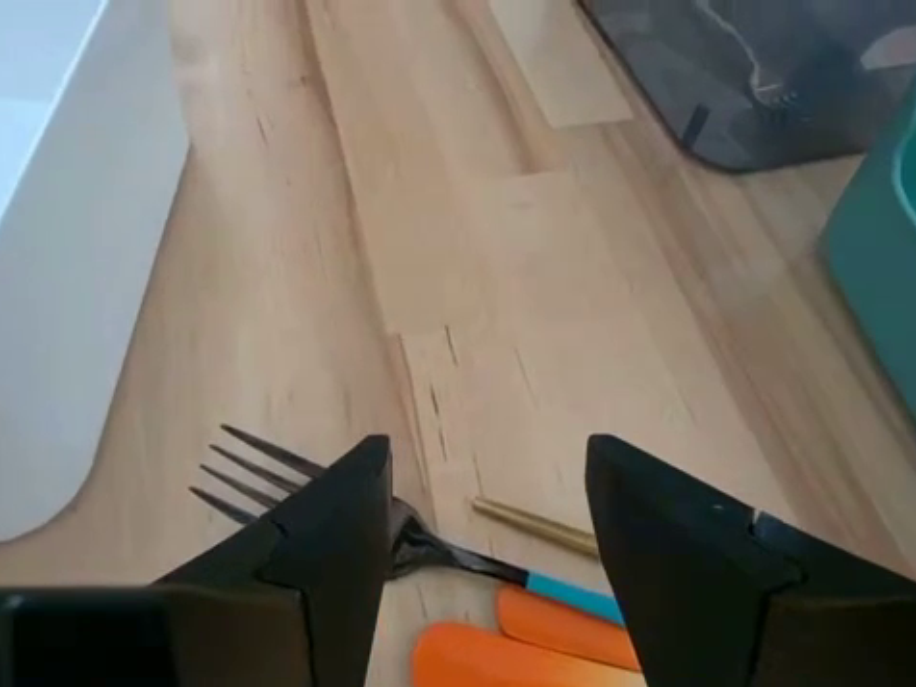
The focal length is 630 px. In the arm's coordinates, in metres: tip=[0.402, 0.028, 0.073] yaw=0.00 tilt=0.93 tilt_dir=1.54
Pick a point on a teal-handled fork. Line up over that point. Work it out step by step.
Teal-handled fork: at (414, 547)
Going straight down, the gripper lands at: (464, 567)
Gap right in the picture: about -0.015 m
Gap up in the picture: about 0.005 m
Picture right, in the arm's axes = (cos(yaw), sin(yaw)) = (cos(0.00), sin(0.00)) = (1.000, 0.000)
Picture up, in the arm's axes = (-sin(yaw), cos(yaw)) = (0.000, 1.000)
Move = gap right * picture right + gap up * picture up = -0.015 * (1.000, 0.000) + 0.005 * (0.000, 1.000) = (-0.015, 0.005) m
Goal = tip + move = (0.402, 0.028) + (-0.015, 0.005) = (0.387, 0.033) m
Distance to move = sqrt((-0.015)^2 + 0.005^2) = 0.016 m
Lined up before moving (within 0.02 m)? 0.016 < 0.02, so yes
